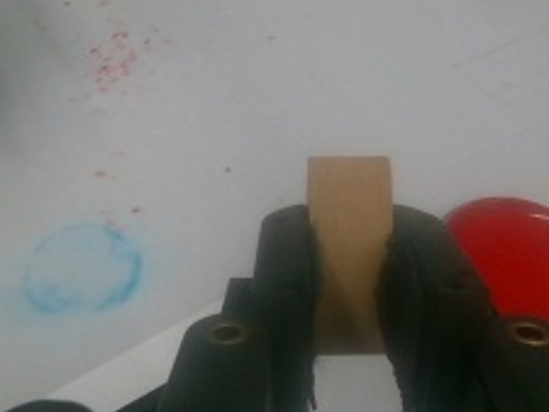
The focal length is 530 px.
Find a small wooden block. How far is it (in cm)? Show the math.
Pixel: (350, 237)
Endpoints: (351, 157), (351, 354)
Apparent size = 354 - 157 = 197 px
Real size ≈ 3.9 cm
Distance from the camera = focal length * real size / apparent size = 530 * 3.9 / 197 = 10.5 cm
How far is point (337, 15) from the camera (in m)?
0.337
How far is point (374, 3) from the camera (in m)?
0.347
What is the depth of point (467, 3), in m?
0.355
